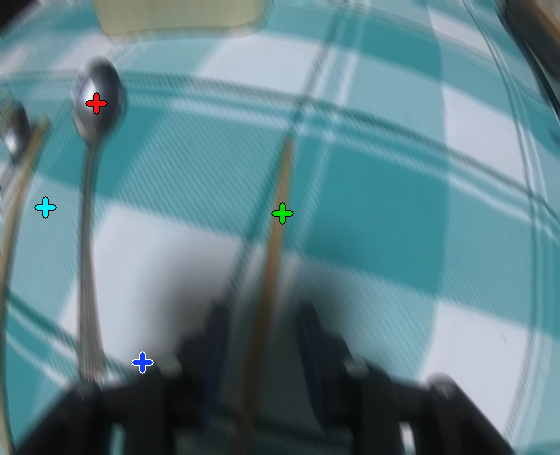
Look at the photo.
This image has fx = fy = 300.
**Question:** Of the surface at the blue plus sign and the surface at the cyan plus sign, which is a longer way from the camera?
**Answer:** the surface at the cyan plus sign

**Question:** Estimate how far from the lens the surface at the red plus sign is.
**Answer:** 14.9 centimeters

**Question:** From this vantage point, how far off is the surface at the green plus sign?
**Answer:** 14.4 centimeters

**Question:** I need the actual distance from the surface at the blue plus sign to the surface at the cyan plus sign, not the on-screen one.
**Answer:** 11.3 centimeters

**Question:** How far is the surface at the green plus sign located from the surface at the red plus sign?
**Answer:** 13.9 centimeters

